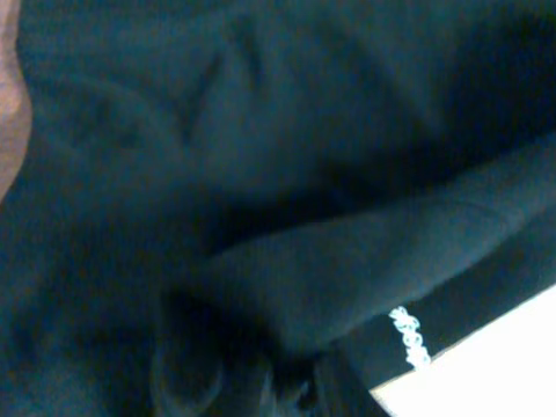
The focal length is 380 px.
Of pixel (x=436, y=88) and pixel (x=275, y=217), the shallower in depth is pixel (x=275, y=217).
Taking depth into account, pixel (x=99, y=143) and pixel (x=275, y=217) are 10 centimetres apart.
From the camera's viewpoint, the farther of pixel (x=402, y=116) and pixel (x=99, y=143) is pixel (x=402, y=116).
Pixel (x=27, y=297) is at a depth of 18 centimetres.
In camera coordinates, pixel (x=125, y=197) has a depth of 20 centimetres.
